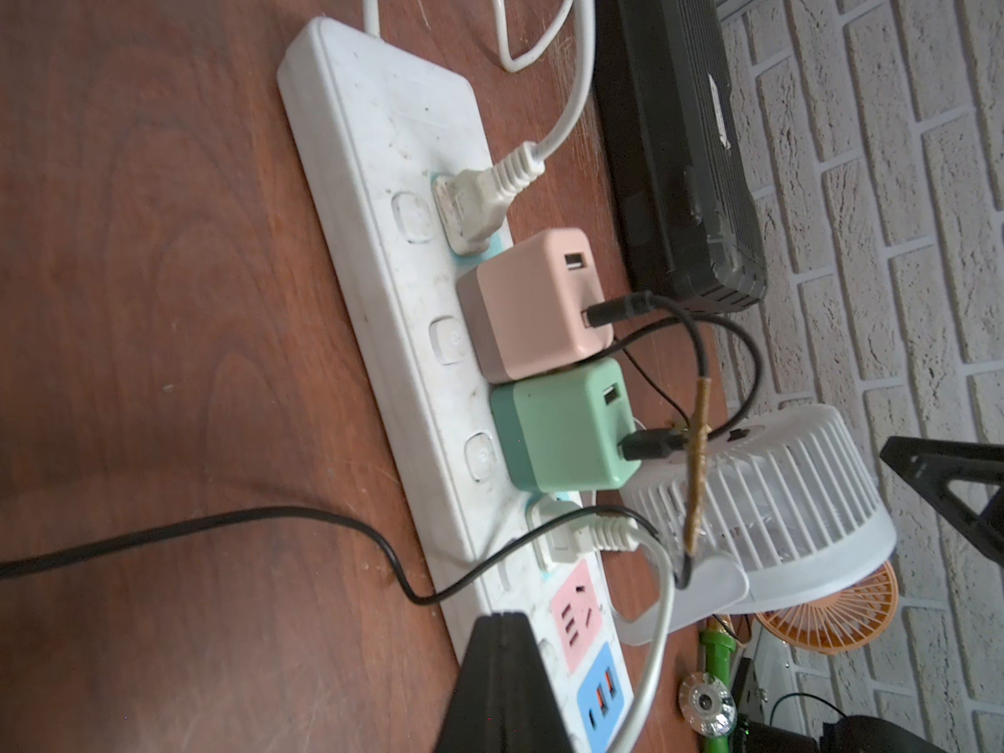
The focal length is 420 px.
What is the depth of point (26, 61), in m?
0.096
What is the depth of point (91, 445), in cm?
9.6
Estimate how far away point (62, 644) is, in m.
0.089
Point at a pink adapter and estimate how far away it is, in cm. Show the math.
Position in the image: (531, 306)
Opposite edges: (467, 324), (600, 283)
Size in pixels = √((600 − 467)² + (324 − 283)²) = 139 px
Physical size ≈ 5.0 cm
Distance from the camera = focal length × physical size ÷ size in pixels = 420 × 5.0 ÷ 139 = 15.1 cm
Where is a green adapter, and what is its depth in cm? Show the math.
Position in the image: (563, 431)
Opposite edges: (502, 450), (633, 418)
Size in pixels = √((633 − 502)² + (450 − 418)²) = 135 px
Physical size ≈ 5.0 cm
Distance from the camera = focal length × physical size ÷ size in pixels = 420 × 5.0 ÷ 135 = 15.6 cm
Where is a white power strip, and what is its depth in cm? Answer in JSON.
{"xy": [379, 261], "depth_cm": 13.9}
